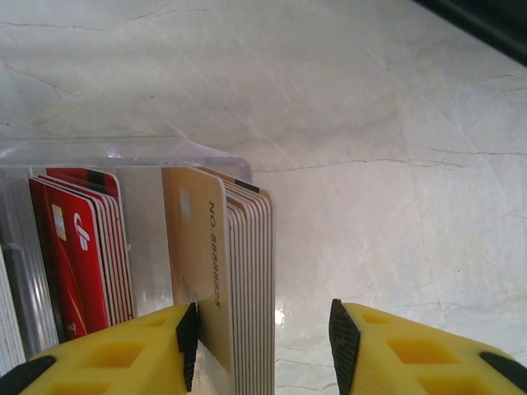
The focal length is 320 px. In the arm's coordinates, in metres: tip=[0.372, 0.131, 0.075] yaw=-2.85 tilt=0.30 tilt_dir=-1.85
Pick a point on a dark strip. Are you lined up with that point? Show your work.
Dark strip: pixel (498, 25)
Spot straight below the gripper: (264, 320)
Gap right in the image ≈ 0.111 m
Gap up in the image ≈ 0.096 m
Image right, in the arm's axes = (cos(yaw), sin(yaw)) = (cos(-2.85), sin(-2.85)) = (-0.958, -0.287)
Image up, in the arm's axes = (-sin(yaw), cos(yaw)) = (0.287, -0.958)
Move = gap right × image right + gap up × image up = 0.111 × (-0.958, -0.287) + 0.096 × (0.287, -0.958) = (-0.079, -0.124) m
New position = tip + move = (0.372, 0.131) + (-0.079, -0.124) = (0.293, 0.007) m
Length of the move = √((-0.079)² + (-0.124)²) = 0.147 m
Lined up (within 0.02 m)? 0.147 ≥ 0.02, so no
